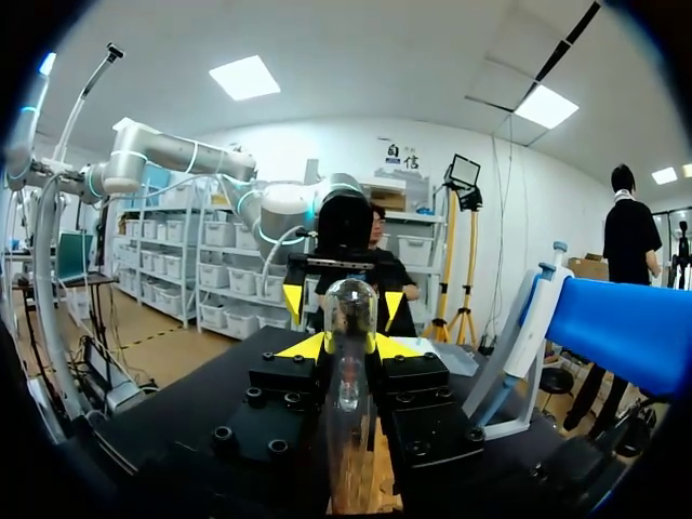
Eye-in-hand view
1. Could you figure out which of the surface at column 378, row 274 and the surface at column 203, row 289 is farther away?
I think the surface at column 203, row 289.
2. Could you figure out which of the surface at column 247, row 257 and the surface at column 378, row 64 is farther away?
I think the surface at column 247, row 257.
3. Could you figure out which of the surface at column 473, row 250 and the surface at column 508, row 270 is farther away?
I think the surface at column 508, row 270.
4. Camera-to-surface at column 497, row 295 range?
7.1 feet from the camera.
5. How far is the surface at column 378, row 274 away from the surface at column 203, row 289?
Roughly 7.7 feet in a straight line.
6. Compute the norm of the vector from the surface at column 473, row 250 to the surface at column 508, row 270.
Around 2.9 feet.
